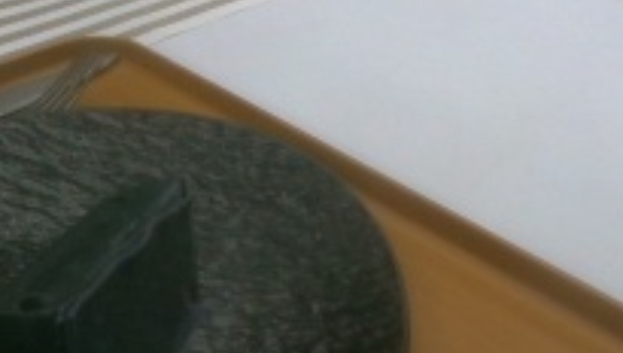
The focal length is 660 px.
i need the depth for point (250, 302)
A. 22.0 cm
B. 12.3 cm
A
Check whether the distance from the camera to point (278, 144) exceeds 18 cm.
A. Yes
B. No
A
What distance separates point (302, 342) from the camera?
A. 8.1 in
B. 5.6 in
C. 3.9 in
A
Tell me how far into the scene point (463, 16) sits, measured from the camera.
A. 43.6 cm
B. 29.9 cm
A
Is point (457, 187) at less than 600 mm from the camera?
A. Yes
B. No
A
